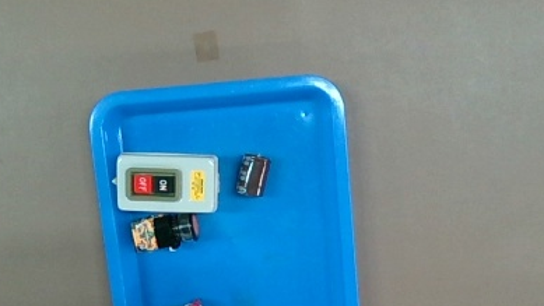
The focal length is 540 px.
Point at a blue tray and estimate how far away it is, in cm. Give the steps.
Pixel: (272, 263)
Edge pixels: (105, 247), (351, 225)
Size in the image = sqrt((351 - 105)^2 + (247 - 225)^2) = 247 px
Real size: about 26.3 cm
Distance from the camera = focal length * real size / size in the image = 540 * 26.3 / 247 = 57.5 cm
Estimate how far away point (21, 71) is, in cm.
57.0
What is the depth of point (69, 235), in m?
0.60
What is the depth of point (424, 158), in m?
0.60
